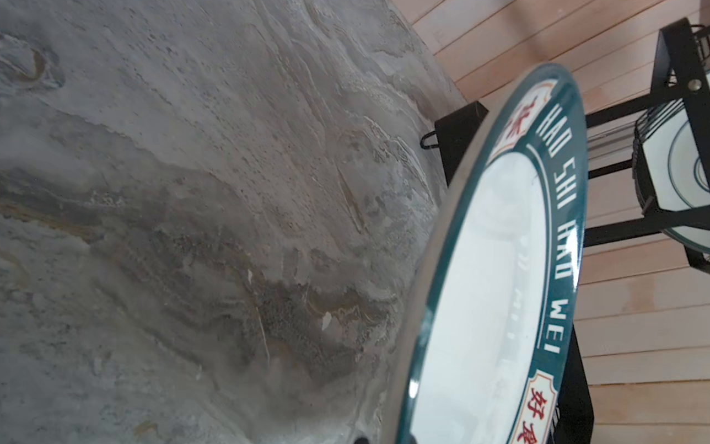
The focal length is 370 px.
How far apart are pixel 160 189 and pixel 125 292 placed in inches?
1.88

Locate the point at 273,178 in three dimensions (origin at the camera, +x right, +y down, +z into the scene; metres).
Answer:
(-0.050, -0.024, 0.242)

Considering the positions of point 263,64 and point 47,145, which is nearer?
point 47,145

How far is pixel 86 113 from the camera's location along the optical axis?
0.172 metres

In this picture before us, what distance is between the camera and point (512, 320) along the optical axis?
0.185 meters

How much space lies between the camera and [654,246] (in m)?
0.668

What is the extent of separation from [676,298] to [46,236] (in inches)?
33.97

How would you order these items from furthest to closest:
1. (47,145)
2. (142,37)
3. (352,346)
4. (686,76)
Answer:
1. (686,76)
2. (352,346)
3. (142,37)
4. (47,145)

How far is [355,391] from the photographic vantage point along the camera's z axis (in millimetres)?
249

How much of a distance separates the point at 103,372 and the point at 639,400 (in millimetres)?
822

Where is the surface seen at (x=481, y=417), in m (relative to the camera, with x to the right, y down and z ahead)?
(0.061, 0.087, 0.167)

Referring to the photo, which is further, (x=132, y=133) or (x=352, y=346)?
(x=352, y=346)

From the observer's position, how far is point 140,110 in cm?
19.0

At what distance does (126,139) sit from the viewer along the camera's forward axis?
0.594 feet

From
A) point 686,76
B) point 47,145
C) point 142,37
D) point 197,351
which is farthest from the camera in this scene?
point 686,76

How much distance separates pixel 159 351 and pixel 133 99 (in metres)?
0.110

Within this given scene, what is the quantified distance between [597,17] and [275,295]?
58.9 centimetres

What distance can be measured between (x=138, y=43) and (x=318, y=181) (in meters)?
0.124

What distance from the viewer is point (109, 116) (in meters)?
0.179

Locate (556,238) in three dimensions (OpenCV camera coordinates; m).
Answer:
(0.111, 0.009, 0.193)

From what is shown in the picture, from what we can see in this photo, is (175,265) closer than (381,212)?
Yes

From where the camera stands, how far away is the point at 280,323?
21.8 centimetres

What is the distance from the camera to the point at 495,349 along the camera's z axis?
17.4 cm
